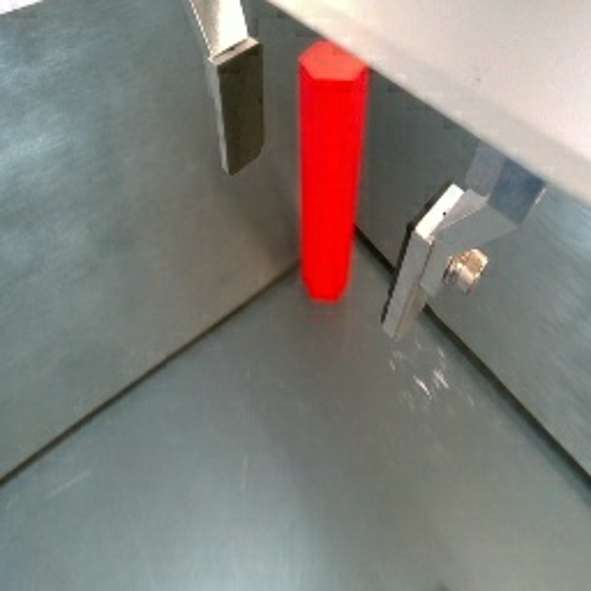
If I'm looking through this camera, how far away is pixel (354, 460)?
The depth is 0.251 meters.
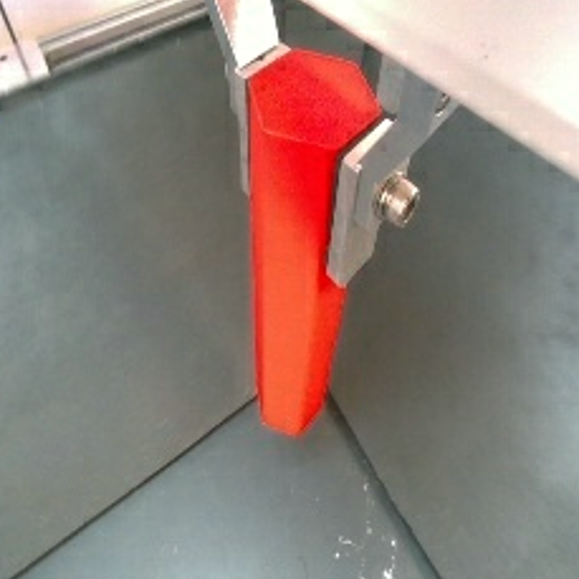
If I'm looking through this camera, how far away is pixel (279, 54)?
The depth is 0.138 meters.
